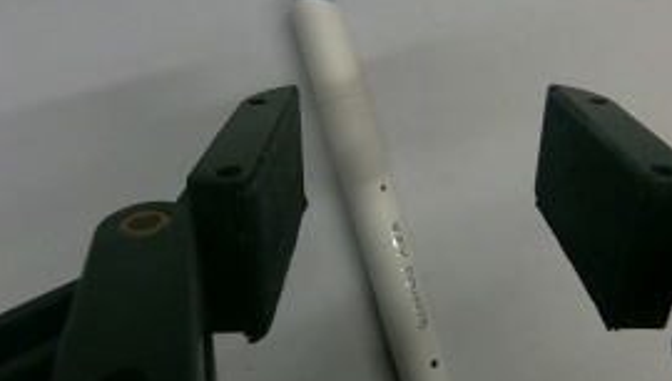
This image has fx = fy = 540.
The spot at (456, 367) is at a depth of 15.6 cm.
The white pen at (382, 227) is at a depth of 14.4 cm.
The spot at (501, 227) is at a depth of 15.5 cm.
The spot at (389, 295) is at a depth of 14.6 cm.
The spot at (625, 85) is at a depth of 15.8 cm.
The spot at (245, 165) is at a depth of 8.1 cm.
